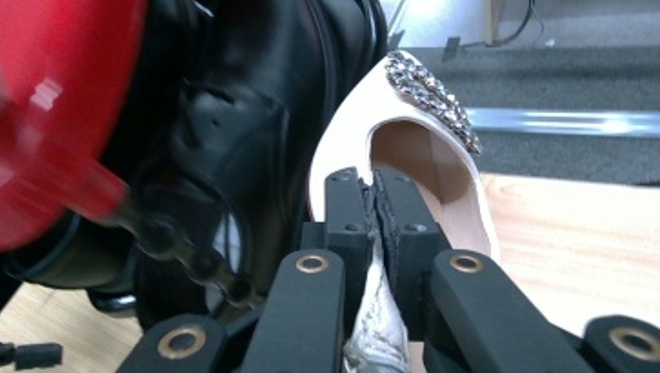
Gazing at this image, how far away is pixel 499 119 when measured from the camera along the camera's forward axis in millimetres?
1254

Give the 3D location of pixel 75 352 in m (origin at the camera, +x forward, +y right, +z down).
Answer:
(0.470, -0.301, 0.196)

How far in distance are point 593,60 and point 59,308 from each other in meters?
1.53

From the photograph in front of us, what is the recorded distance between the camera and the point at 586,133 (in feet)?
3.71

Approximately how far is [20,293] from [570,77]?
1.48m

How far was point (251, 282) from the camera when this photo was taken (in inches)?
8.07

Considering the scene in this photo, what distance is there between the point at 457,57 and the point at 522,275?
1.31 meters

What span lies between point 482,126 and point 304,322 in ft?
4.33

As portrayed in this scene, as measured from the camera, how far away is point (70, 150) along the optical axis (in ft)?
0.36

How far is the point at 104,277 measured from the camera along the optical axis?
31.1cm

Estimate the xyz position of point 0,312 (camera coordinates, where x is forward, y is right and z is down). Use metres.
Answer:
(0.565, -0.467, 0.178)

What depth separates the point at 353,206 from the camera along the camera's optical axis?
92 millimetres

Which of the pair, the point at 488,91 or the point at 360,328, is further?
the point at 488,91

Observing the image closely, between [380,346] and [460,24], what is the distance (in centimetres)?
174.6

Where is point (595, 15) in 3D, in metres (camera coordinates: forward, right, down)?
(1.374, 0.944, -0.608)

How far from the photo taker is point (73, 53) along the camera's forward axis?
0.10 m

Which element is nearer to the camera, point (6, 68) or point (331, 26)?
point (6, 68)

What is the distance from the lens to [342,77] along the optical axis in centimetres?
28.0

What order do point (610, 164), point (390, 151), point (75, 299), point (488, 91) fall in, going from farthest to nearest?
point (488, 91), point (610, 164), point (75, 299), point (390, 151)

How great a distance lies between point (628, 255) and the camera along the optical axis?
1.067 feet

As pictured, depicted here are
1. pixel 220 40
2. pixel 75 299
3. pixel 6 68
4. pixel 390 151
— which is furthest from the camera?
pixel 75 299

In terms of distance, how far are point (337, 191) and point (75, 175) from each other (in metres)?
0.07

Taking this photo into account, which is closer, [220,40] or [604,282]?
[220,40]
